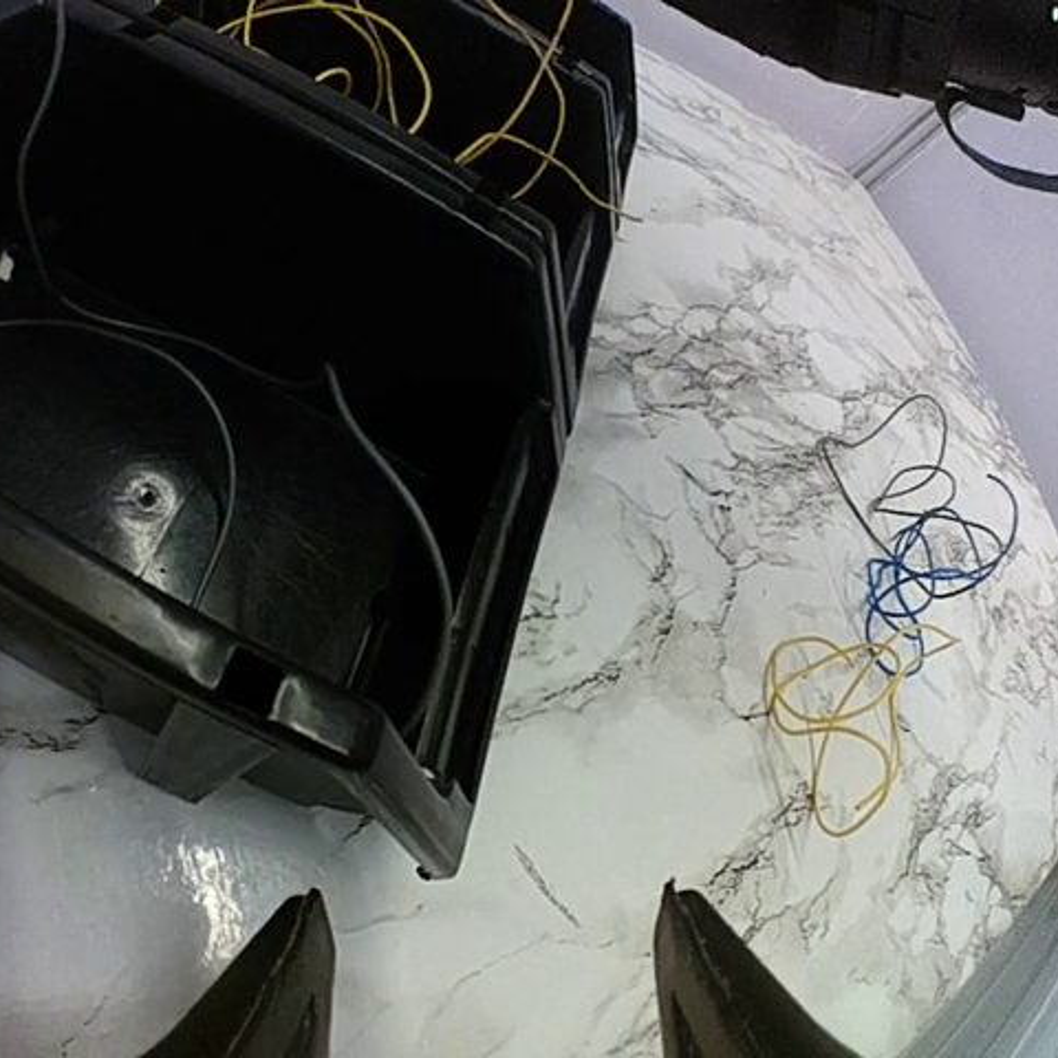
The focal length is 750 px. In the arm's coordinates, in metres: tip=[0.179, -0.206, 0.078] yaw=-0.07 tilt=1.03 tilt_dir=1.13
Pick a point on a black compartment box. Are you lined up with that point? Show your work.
Black compartment box: pixel (29, 474)
Spot straight below the gripper: (328, 922)
Gap right in the picture ≈ -0.084 m
Gap up in the picture ≈ 0.090 m
Picture right, in the arm's axes = (cos(yaw), sin(yaw)) = (cos(-0.07), sin(-0.07)) = (0.998, -0.070)
Picture up, in the arm's axes = (-sin(yaw), cos(yaw)) = (0.070, 0.998)
Move = gap right · picture right + gap up · picture up = -0.084 · (0.998, -0.070) + 0.090 · (0.070, 0.998) = (-0.078, 0.096) m
Target = tip + move = (0.179, -0.206) + (-0.078, 0.096) = (0.101, -0.110) m
Length of the move = √((-0.078)² + 0.096²) = 0.124 m
Lined up (within 0.02 m)? 0.124 ≥ 0.02, so no
